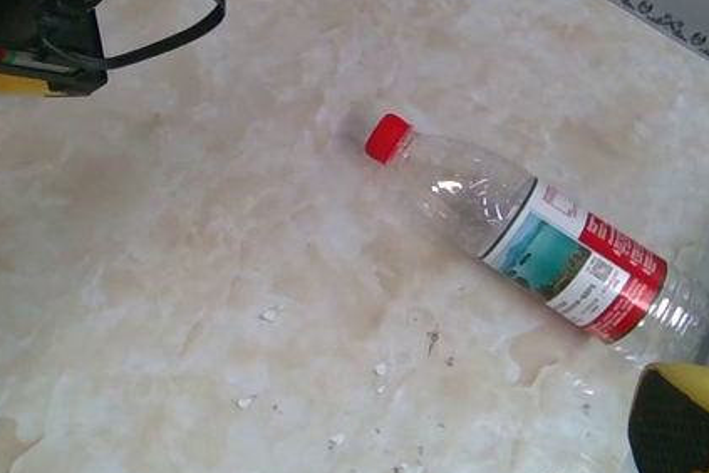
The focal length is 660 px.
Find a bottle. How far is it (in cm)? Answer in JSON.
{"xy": [505, 218], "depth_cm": 39.3}
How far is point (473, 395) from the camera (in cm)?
38.7
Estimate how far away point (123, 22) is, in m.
0.490
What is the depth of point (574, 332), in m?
0.419
